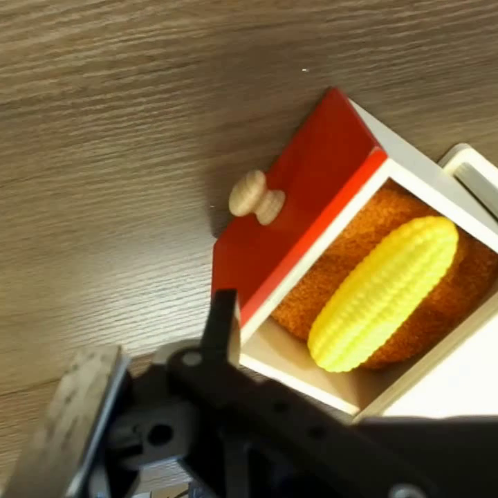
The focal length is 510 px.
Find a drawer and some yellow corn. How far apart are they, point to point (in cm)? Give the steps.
Drawer: pixel (469, 377), depth ≈ 23.4 cm
Yellow corn: pixel (380, 292), depth ≈ 22.8 cm
Difference across the image ≈ 5.8 cm
Depth difference = 23.4 - 22.8 = 0.6 cm
Straight-line distance = √(difference across the image² + depth difference²) = √(5.8² + 0.6²) = 5.8 cm
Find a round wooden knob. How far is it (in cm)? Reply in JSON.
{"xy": [252, 199], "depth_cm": 24.5}
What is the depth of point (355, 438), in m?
0.081
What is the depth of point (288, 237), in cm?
21.2
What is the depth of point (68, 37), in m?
0.230
